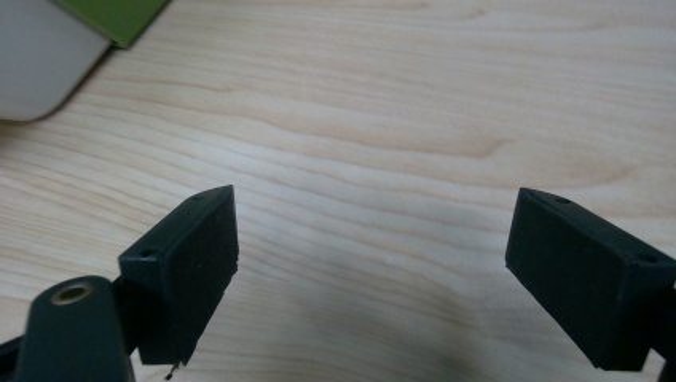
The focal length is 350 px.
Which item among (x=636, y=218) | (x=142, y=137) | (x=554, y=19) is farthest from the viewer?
(x=554, y=19)

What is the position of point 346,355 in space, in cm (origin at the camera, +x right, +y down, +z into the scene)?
(0.3, 5.4, 11.2)

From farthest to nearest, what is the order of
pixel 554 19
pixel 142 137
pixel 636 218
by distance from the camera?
pixel 554 19 > pixel 142 137 > pixel 636 218

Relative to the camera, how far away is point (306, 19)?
205mm

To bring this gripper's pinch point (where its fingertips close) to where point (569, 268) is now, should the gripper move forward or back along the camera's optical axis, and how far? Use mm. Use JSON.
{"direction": "back", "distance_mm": 39}

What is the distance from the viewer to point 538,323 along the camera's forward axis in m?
0.114

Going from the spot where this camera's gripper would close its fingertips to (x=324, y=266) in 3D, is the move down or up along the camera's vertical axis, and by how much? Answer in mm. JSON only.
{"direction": "down", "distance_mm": 21}

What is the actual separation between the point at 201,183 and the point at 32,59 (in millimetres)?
98

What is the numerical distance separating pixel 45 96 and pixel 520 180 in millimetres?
220

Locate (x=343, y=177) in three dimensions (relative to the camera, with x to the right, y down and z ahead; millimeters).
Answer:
(3, -6, 147)

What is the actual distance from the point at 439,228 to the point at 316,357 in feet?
0.210

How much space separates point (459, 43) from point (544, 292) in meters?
0.150

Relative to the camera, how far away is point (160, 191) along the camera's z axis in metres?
0.147

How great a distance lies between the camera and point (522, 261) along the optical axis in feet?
0.291

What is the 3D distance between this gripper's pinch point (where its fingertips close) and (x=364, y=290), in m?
0.030

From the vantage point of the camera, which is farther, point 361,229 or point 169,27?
point 169,27

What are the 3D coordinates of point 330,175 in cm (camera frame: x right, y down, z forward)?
(-0.3, -0.6, 14.8)

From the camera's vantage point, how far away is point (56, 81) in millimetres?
168

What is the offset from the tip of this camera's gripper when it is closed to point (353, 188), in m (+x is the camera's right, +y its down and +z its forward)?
(-0.002, -0.007, 0.031)

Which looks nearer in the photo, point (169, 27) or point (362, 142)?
point (362, 142)

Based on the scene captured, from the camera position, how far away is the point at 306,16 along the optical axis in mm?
207

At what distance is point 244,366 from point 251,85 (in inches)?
5.16

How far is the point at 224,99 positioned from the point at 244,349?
0.118 metres

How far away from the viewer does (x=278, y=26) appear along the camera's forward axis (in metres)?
0.204

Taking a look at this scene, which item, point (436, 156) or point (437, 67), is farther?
point (437, 67)

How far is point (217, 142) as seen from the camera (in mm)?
160

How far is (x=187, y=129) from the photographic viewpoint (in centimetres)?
16.5
